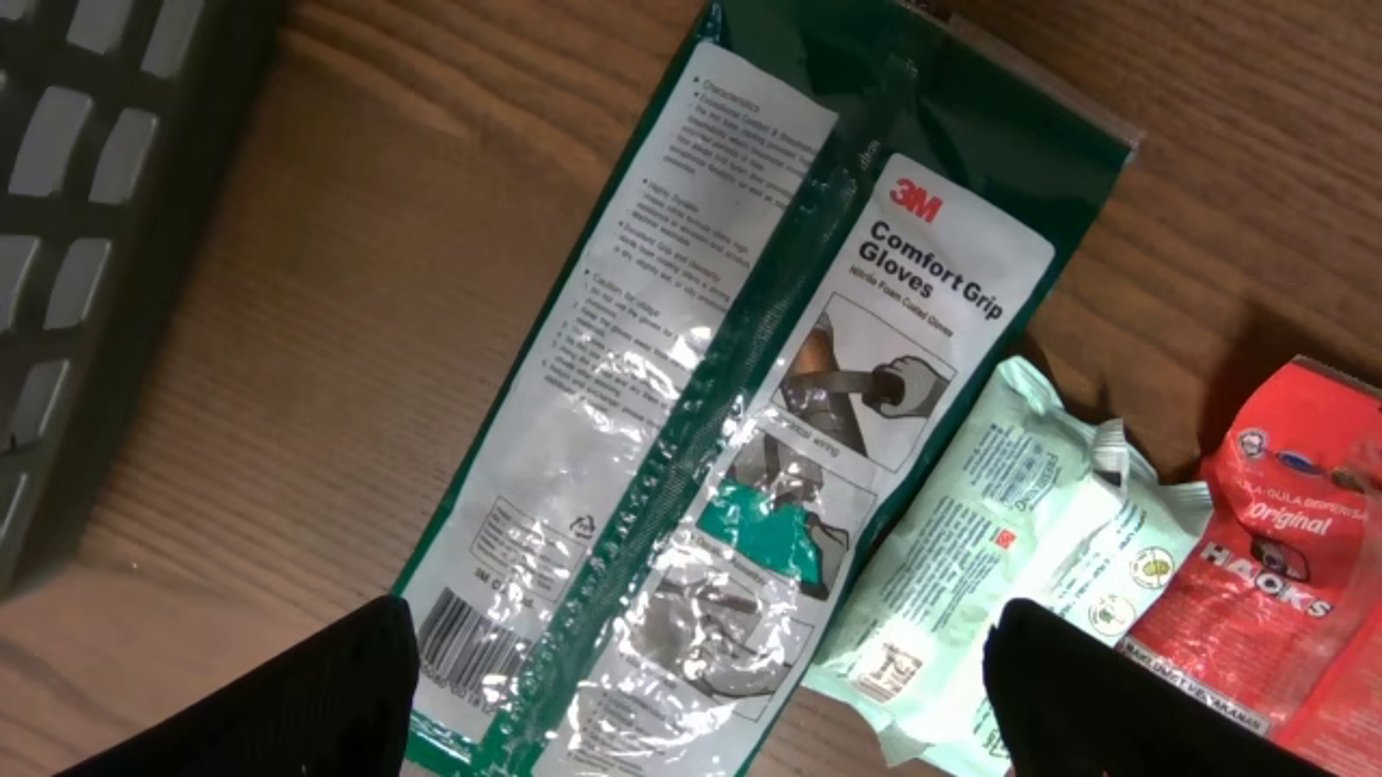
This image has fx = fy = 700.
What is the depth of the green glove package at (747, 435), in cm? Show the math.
True size: about 12.9 cm
Opposite edges: (545, 309), (888, 522)
Size in pixels = sqrt((888 - 545)^2 + (522 - 309)^2) = 404 px
Depth = focal length * true size / size in pixels = 700 * 12.9 / 404 = 22.4 cm
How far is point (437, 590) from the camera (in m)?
0.237
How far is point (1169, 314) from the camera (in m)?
0.227
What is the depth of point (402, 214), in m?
0.234
